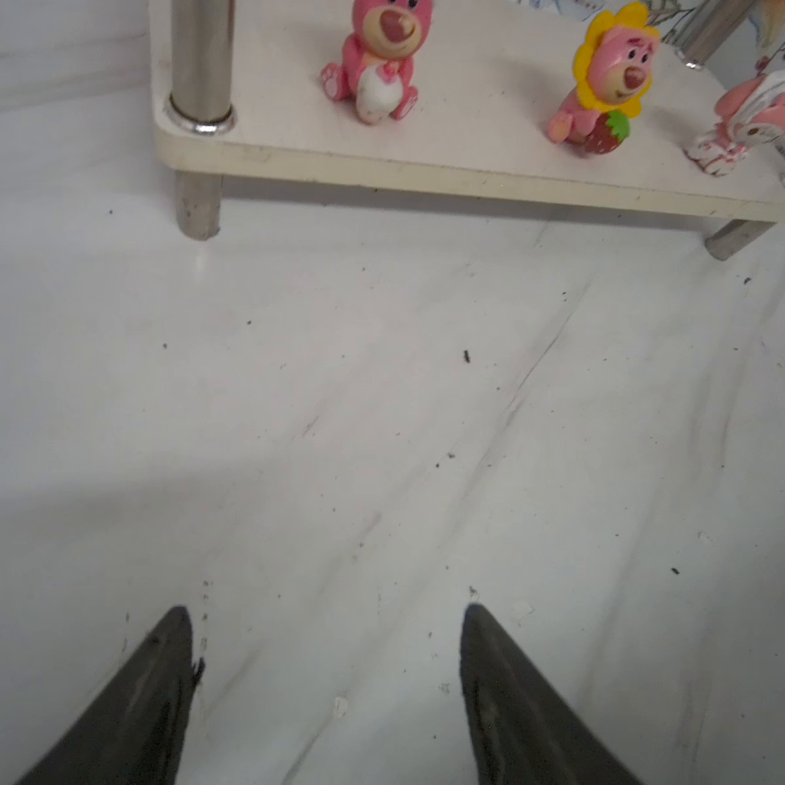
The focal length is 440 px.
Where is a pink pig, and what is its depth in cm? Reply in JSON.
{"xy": [764, 107], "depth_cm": 27.6}
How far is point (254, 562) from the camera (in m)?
0.185
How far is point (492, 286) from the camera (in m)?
0.301
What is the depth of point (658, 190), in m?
0.287
